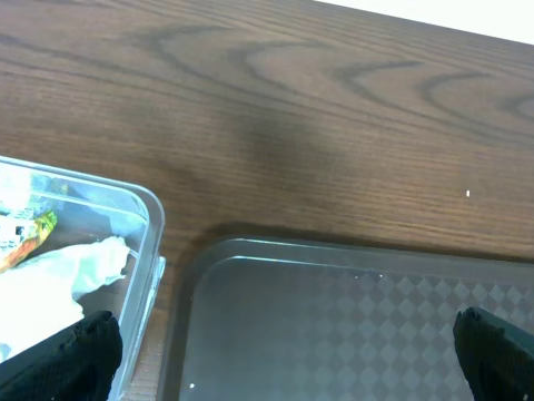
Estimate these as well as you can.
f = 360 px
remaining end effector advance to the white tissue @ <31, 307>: 103 millimeters
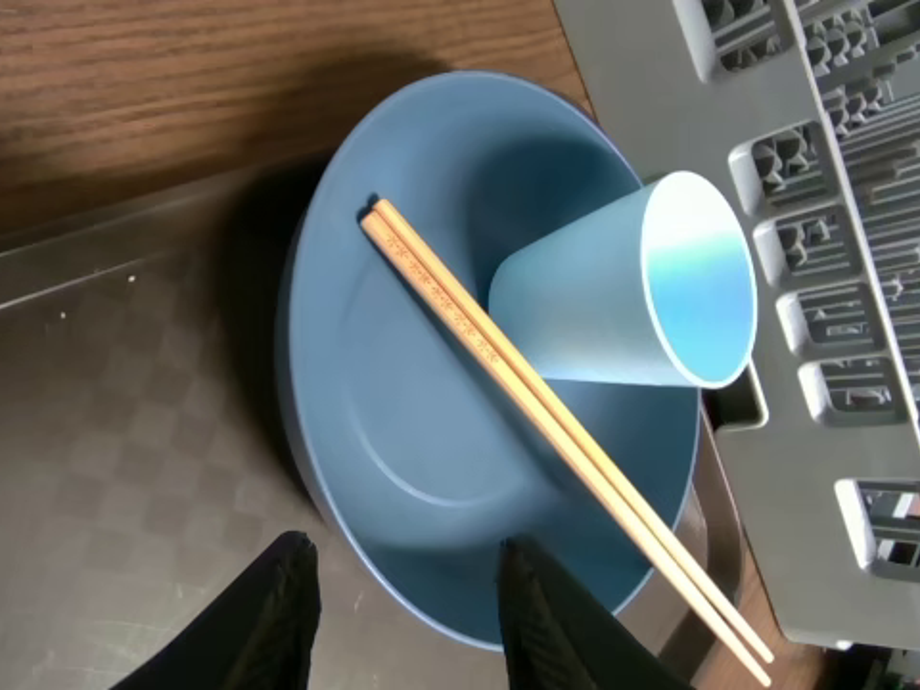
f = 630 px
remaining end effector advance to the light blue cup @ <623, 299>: 118 millimeters
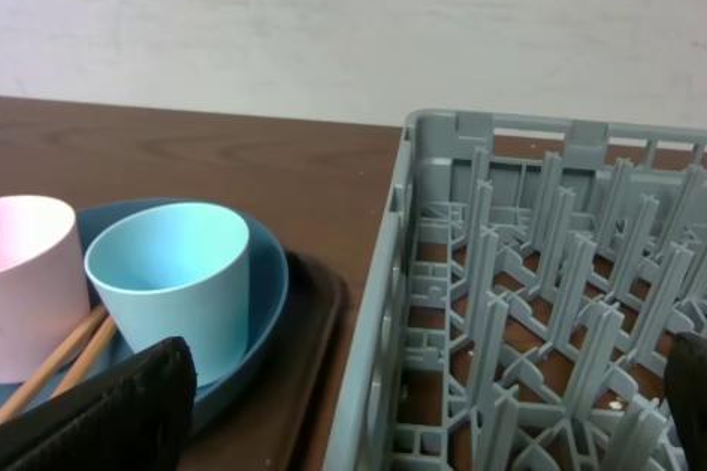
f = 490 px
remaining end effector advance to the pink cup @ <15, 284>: 117 millimeters
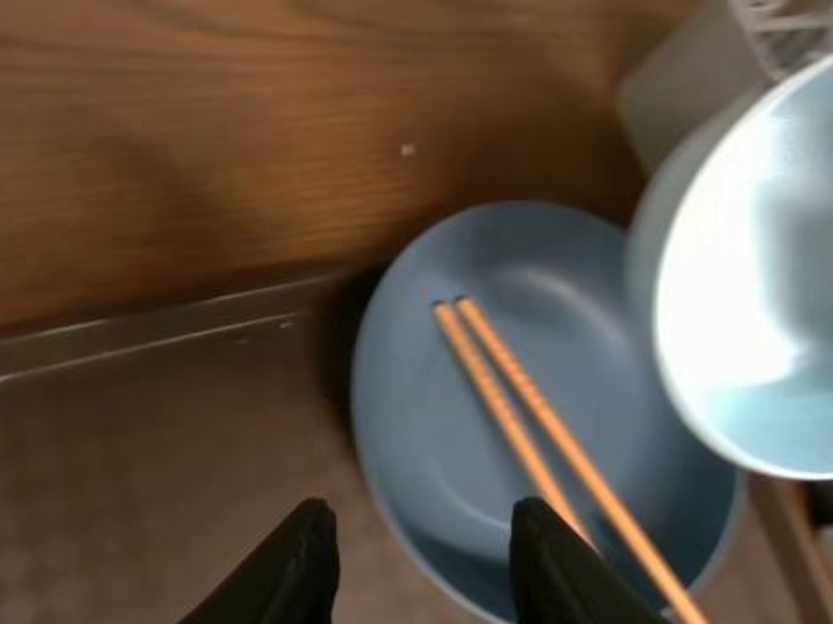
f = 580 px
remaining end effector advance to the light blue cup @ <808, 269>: 114 millimeters
